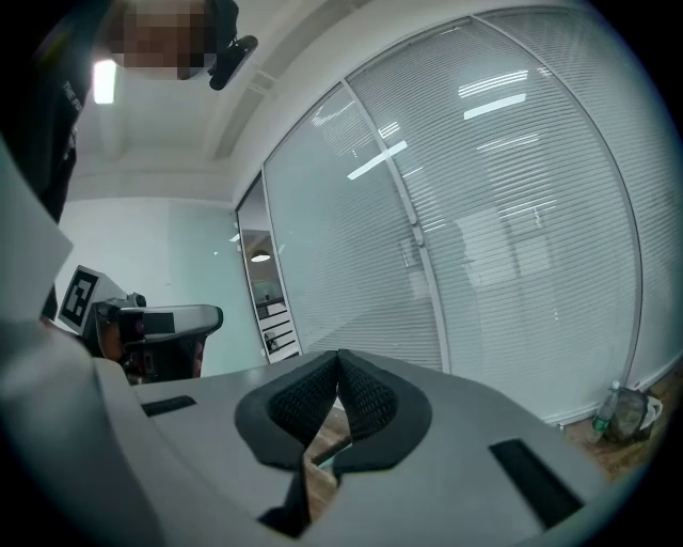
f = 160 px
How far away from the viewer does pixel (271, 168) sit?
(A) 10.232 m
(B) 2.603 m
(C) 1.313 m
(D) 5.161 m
C
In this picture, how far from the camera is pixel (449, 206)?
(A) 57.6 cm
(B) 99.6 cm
A
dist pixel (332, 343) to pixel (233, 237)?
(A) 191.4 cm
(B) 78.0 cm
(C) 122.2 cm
A
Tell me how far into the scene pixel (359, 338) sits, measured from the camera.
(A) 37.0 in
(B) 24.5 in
A
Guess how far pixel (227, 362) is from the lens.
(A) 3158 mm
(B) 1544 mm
B
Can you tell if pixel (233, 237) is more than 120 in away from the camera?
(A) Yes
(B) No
B
